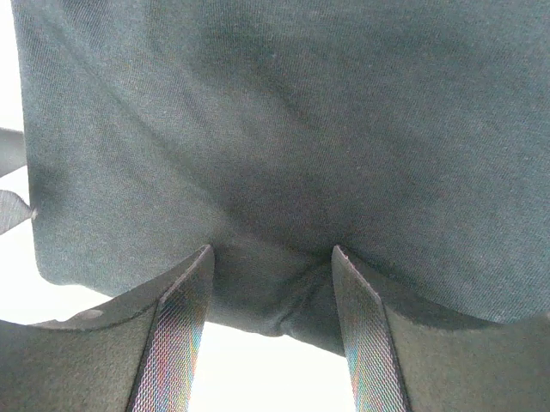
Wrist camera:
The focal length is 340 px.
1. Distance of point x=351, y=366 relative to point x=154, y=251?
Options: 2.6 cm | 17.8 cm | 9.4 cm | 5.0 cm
9.4 cm
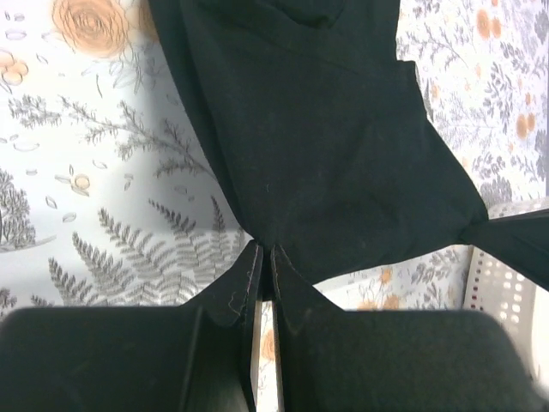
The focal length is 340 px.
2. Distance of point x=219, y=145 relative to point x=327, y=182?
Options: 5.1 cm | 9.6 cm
9.6 cm
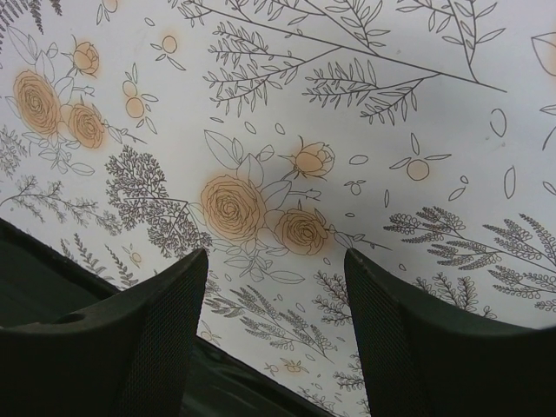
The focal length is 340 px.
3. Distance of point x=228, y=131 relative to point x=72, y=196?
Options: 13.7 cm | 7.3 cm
13.7 cm
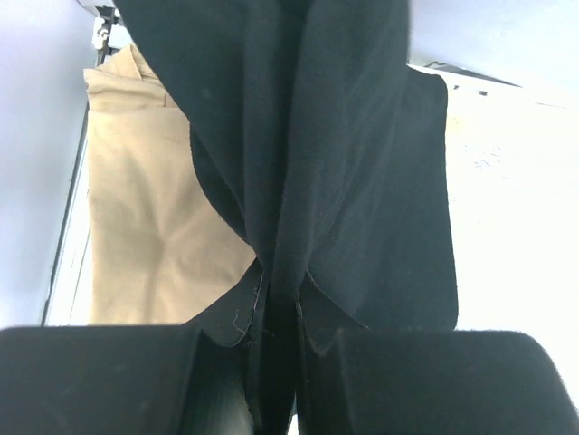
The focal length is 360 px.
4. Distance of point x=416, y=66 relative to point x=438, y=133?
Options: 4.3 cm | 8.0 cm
8.0 cm
